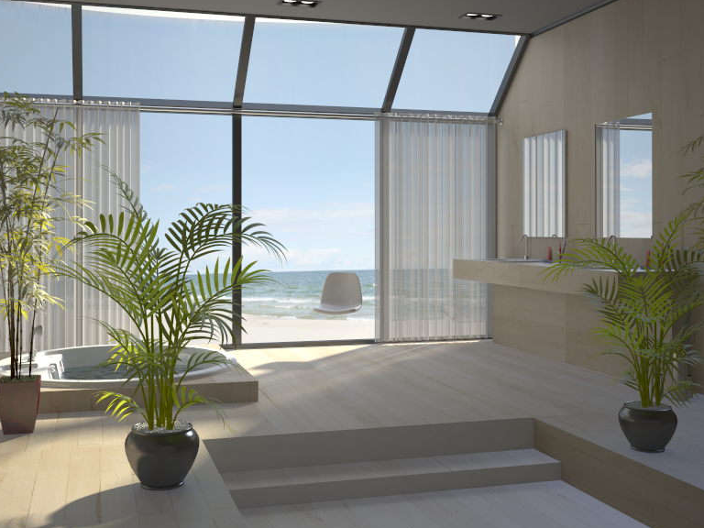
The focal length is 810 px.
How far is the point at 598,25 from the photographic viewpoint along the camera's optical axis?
619 centimetres

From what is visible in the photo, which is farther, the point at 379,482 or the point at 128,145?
the point at 128,145

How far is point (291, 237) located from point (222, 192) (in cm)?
179

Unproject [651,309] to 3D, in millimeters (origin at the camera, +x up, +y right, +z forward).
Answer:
(-207, 1377, 3829)

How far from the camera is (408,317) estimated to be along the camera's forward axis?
24.4 feet

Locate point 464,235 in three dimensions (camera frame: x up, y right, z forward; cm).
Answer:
(27, 104, 762)

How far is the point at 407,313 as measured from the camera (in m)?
7.44

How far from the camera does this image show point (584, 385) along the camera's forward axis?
5544 millimetres

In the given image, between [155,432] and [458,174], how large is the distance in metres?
4.95

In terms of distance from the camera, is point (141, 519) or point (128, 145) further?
point (128, 145)

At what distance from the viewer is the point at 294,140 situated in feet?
57.2

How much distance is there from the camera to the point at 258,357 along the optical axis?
6.60m

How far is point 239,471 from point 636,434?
190cm

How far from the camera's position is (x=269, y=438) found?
4.12 meters

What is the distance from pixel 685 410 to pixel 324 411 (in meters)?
2.08

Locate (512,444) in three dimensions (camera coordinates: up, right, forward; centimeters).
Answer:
(-99, 88, 455)

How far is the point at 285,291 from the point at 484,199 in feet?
33.9

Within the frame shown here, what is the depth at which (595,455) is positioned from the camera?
4.04m

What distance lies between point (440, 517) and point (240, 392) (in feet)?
5.26

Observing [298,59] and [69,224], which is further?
[298,59]

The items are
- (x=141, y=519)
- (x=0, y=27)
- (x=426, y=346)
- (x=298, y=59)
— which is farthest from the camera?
(x=298, y=59)

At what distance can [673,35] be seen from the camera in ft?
17.8

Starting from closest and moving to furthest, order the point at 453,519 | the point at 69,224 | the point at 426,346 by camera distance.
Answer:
the point at 453,519
the point at 69,224
the point at 426,346
